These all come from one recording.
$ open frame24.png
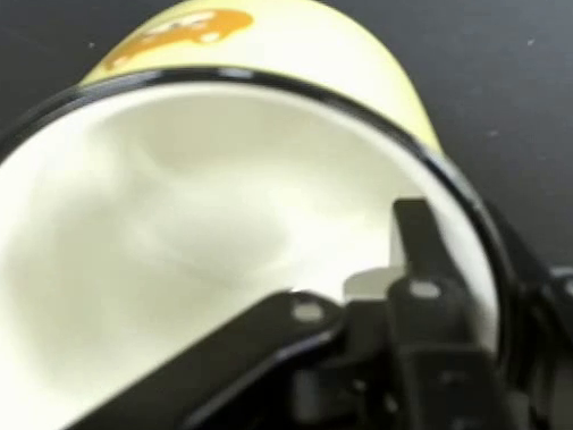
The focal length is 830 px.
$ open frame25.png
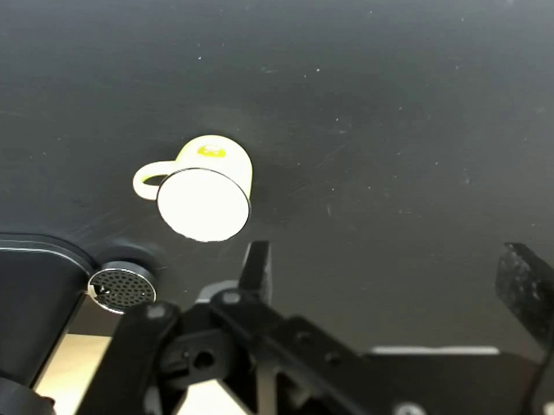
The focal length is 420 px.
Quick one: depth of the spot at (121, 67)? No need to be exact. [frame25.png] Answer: 451 millimetres
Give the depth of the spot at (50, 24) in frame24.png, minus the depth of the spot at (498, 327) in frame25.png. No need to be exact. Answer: -435 millimetres
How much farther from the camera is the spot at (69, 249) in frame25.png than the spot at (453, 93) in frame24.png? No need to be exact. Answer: 350 millimetres
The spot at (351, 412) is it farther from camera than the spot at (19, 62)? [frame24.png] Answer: nope
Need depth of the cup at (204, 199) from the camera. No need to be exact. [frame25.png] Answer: 436 millimetres
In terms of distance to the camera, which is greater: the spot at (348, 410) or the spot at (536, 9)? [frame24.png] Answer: the spot at (536, 9)
